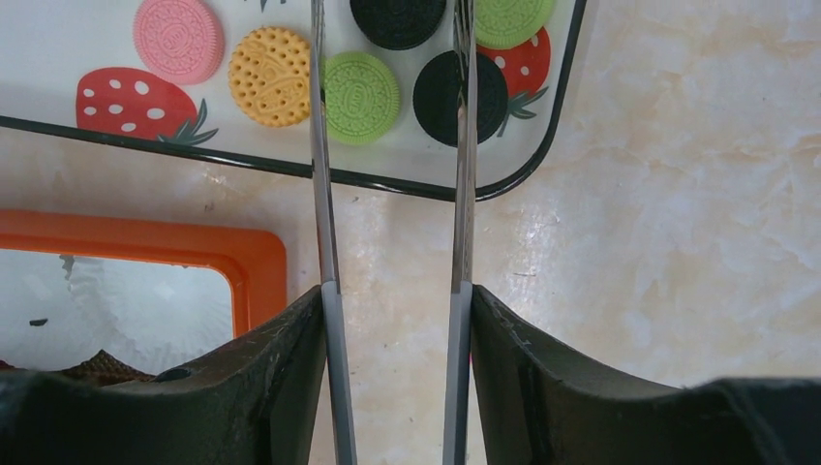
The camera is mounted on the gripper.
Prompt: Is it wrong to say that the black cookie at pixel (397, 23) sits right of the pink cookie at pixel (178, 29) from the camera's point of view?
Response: no

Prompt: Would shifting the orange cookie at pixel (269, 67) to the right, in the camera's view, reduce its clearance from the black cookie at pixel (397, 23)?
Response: yes

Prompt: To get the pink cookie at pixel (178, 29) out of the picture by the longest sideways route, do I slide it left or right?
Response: right

